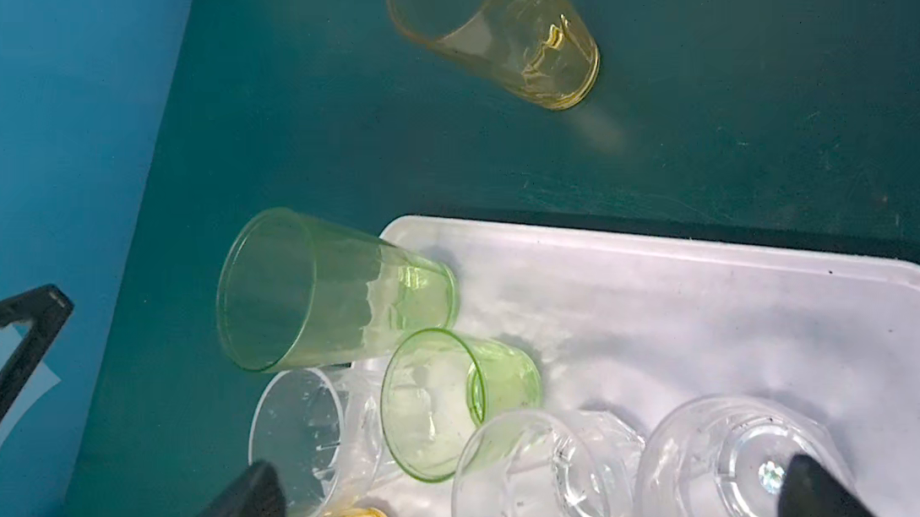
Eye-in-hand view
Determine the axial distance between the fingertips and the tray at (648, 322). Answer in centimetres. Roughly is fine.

20 centimetres

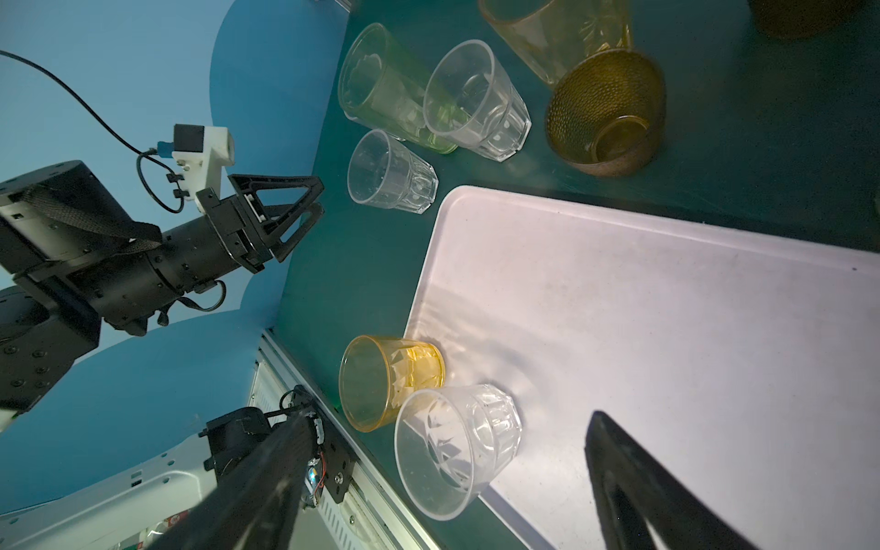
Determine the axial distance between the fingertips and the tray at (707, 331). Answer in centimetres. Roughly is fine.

11 centimetres

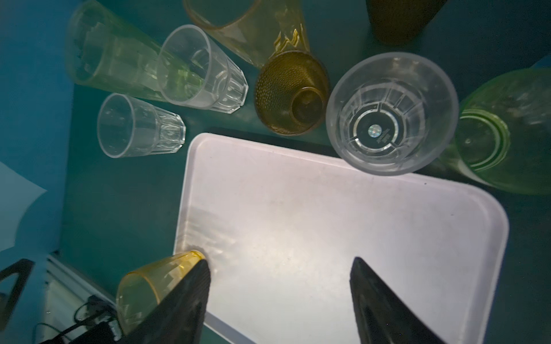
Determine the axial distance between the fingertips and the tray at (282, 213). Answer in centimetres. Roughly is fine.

14 centimetres

